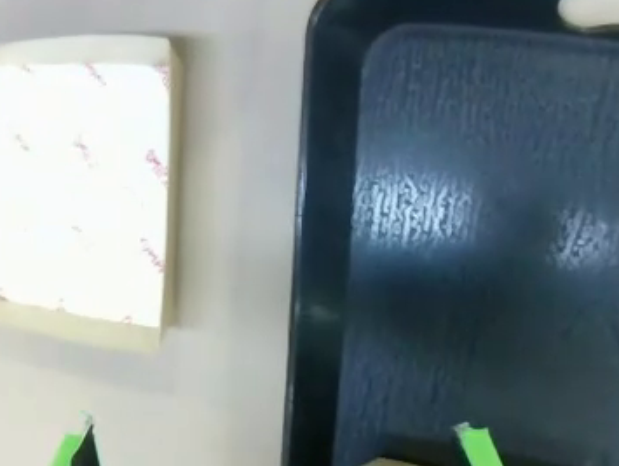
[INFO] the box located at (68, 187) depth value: 0.316 meters.
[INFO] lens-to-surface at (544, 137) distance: 0.250 meters.
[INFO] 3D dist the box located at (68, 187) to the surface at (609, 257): 0.265 meters.
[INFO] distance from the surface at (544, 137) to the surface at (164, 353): 0.212 meters.
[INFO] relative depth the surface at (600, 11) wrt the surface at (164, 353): -0.082 meters.
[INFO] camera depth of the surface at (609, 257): 0.249 meters.
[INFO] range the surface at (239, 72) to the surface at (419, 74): 0.082 meters.
